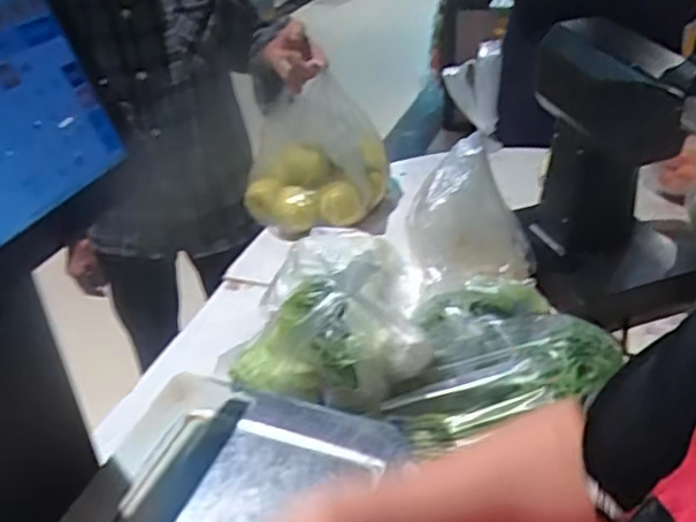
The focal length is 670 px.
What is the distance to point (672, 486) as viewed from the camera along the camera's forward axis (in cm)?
27.8

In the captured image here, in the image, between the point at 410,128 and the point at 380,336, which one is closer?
the point at 380,336

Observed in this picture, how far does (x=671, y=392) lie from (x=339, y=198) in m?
0.83

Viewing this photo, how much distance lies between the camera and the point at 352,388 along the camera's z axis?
2.420ft

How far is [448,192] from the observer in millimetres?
891

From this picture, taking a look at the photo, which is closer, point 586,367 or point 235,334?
point 586,367

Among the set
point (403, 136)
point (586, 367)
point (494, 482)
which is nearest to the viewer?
point (494, 482)

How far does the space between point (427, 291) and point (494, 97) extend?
259 mm

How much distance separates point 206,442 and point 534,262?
547 millimetres

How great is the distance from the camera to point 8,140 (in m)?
0.46

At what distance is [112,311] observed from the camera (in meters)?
1.41

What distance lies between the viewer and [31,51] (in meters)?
0.49

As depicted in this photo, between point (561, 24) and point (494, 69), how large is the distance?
16.5cm

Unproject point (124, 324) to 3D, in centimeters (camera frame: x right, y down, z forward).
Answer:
(-49.2, 14.1, 145.6)

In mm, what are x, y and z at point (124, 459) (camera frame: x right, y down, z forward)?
(-210, 186, 620)

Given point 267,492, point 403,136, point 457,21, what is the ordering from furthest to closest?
1. point 403,136
2. point 457,21
3. point 267,492

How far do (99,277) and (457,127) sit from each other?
5.746 feet

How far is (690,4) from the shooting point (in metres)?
1.22

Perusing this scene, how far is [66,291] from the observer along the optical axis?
1334 millimetres

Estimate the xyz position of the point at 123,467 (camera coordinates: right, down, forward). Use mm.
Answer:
(-208, 192, 613)

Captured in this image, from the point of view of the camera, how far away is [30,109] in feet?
1.59

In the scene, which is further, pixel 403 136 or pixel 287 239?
pixel 403 136

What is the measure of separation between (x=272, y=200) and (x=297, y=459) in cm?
66.8
